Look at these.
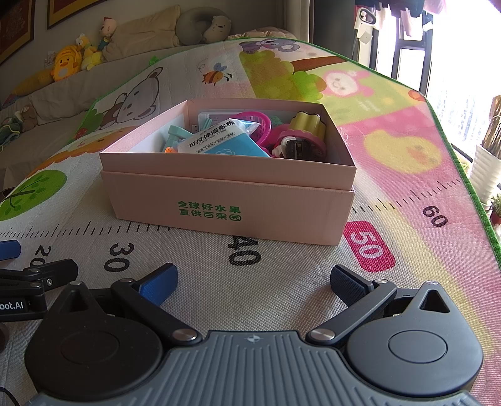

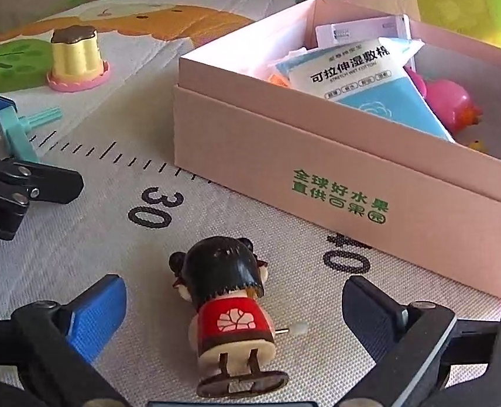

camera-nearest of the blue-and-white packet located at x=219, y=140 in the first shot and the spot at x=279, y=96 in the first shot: The blue-and-white packet located at x=219, y=140 in the first shot.
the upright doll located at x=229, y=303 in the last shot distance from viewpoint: 13.4 cm.
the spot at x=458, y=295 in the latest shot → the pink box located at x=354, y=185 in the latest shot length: 7.4 cm.
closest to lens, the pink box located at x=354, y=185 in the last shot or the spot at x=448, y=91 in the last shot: The pink box located at x=354, y=185 in the last shot.
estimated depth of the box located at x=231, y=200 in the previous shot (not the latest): 15.7 cm.
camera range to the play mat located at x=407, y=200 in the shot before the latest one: 21.6 cm.
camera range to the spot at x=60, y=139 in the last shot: 26.6 cm.
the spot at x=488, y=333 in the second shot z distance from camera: 8.2 cm.
